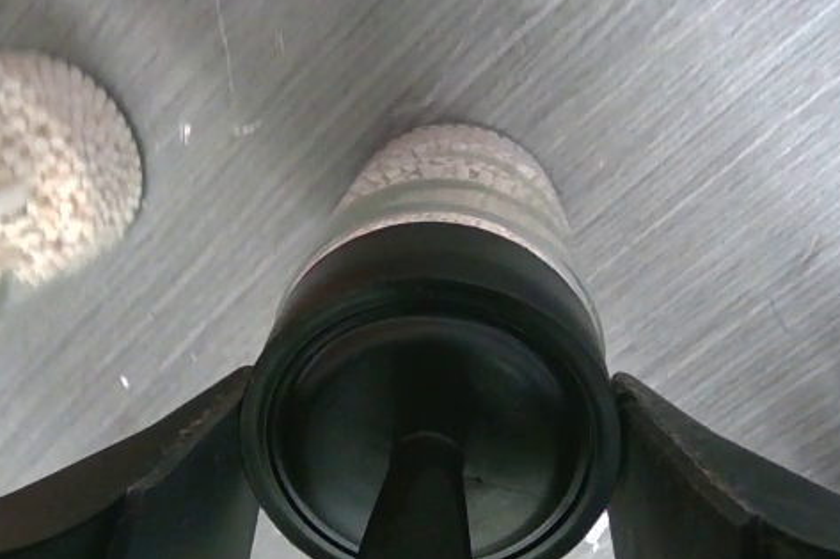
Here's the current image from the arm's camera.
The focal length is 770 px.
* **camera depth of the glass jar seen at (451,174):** 0.164 metres
